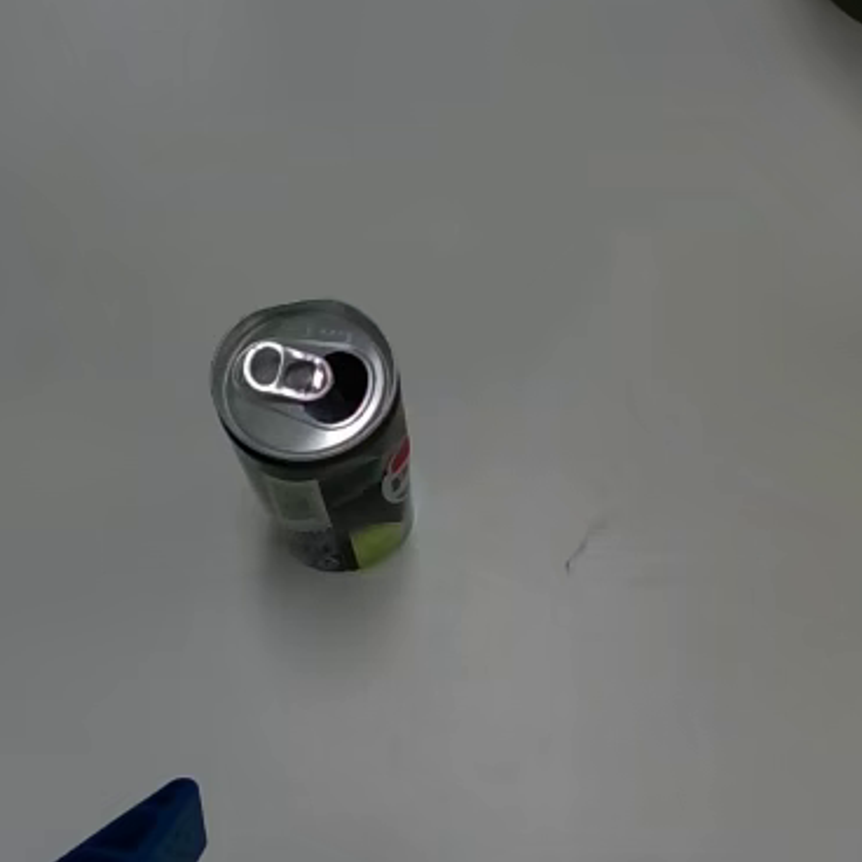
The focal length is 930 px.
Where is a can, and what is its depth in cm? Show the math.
Location: (317, 418)
Opposite edges: (240, 457), (403, 416)
Size in pixels = sqrt((403 - 240)**2 + (457 - 416)**2) = 168 px
Physical size ~ 4.7 cm
Depth = focal length * physical size / size in pixels = 930 * 4.7 / 168 = 26.0 cm
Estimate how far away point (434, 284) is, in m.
0.39
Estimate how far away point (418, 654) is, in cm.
33.5
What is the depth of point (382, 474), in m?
0.28
